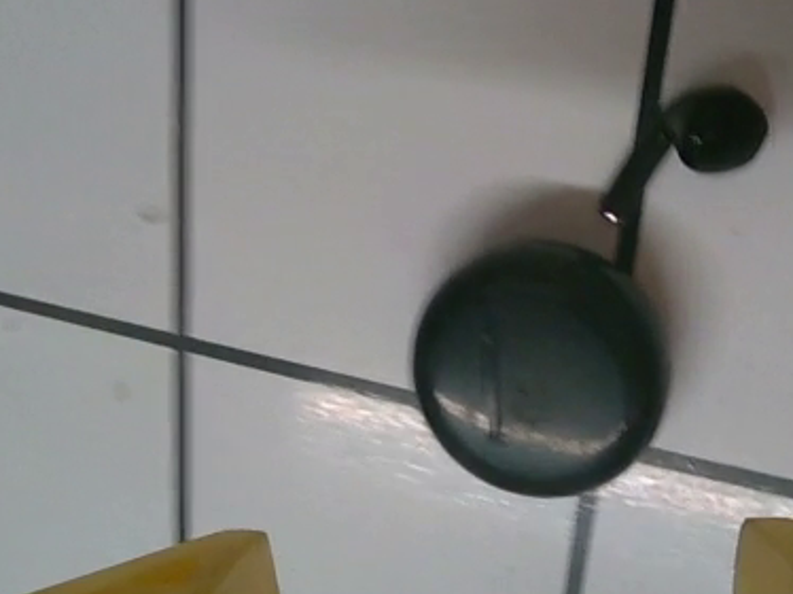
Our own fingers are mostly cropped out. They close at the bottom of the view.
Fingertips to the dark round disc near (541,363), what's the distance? 6.1 centimetres
